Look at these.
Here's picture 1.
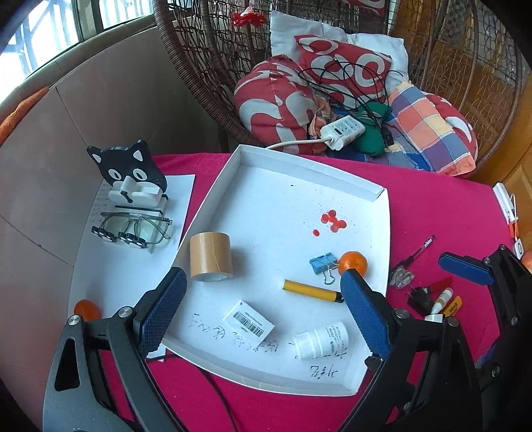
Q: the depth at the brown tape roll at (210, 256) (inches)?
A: 8.6in.
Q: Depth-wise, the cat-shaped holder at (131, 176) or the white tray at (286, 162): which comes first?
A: The cat-shaped holder.
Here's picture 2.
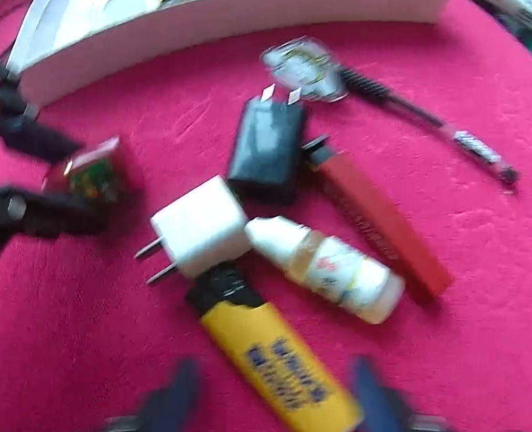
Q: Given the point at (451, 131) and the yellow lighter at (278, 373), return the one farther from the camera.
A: The point at (451, 131).
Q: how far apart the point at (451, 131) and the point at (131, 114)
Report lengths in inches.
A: 6.6in.
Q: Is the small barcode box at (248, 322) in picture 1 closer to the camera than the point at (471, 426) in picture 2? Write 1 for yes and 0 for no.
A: 0
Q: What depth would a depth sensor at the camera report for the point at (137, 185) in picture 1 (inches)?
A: 10.3in.
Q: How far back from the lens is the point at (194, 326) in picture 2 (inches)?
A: 4.6in.
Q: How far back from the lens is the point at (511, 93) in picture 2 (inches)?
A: 6.5in.
